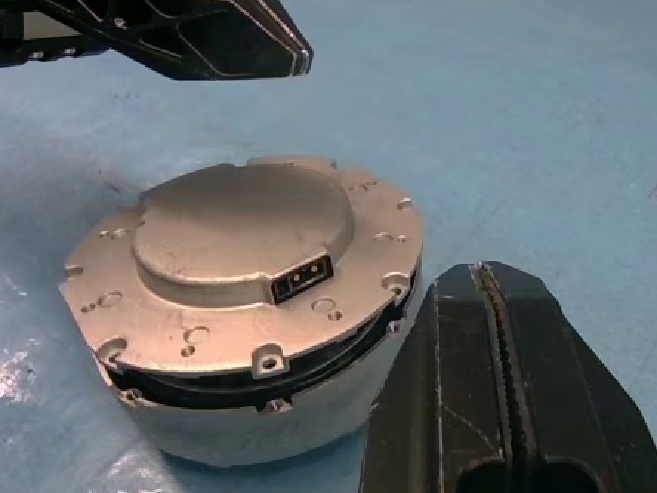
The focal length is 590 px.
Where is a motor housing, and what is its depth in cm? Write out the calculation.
Position in the image: (262, 416)
Opposite edges: (99, 371), (423, 241)
Size in the image = sqrt((423 - 99)^2 + (371 - 241)^2) = 349 px
Physical size ≈ 8.0 cm
Distance from the camera = focal length * physical size / size in the image = 590 * 8.0 / 349 = 13.5 cm
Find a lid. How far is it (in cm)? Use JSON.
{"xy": [241, 227], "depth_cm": 14.4}
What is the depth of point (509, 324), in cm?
7.5
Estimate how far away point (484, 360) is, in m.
0.070
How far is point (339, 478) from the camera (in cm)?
14.2
